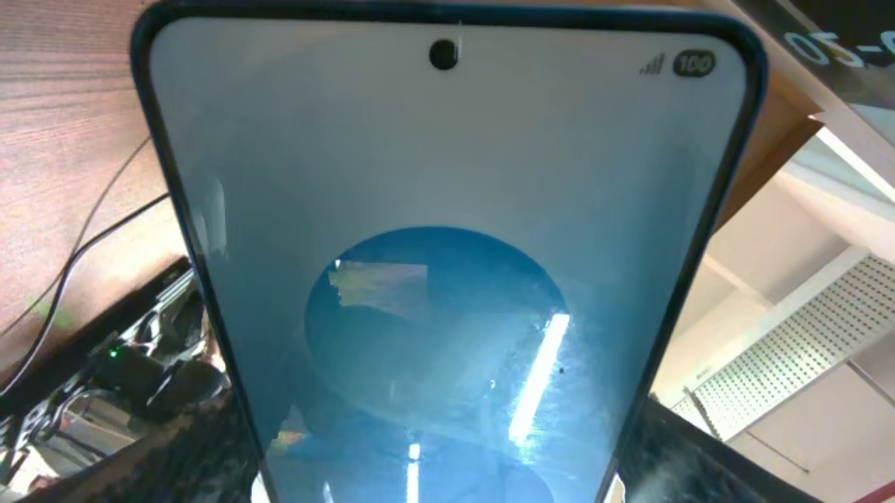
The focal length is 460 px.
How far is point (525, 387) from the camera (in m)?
0.080
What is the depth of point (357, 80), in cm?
5.5
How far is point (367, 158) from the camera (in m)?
0.060
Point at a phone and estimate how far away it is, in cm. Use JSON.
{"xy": [449, 165], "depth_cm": 6.0}
